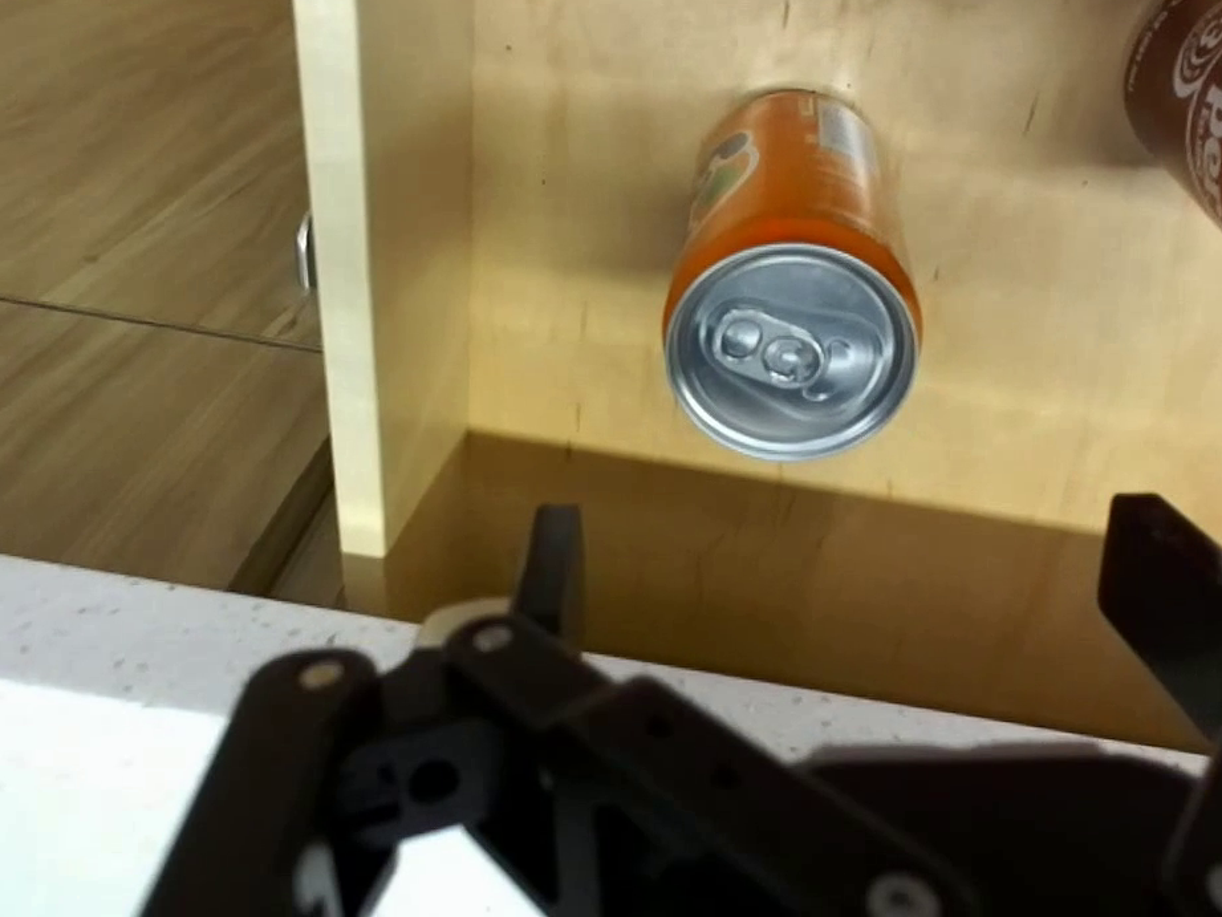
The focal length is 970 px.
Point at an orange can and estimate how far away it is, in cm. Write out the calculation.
Pixel: (791, 308)
Edges: (684, 251), (918, 304)
Span in pixels = √((918 - 684)² + (304 - 251)²) = 240 px
Physical span ≈ 5.1 cm
Depth = focal length × physical span / span in pixels = 970 × 5.1 / 240 = 20.6 cm
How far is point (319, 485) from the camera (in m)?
0.34
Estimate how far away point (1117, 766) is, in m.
0.10
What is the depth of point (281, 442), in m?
0.35
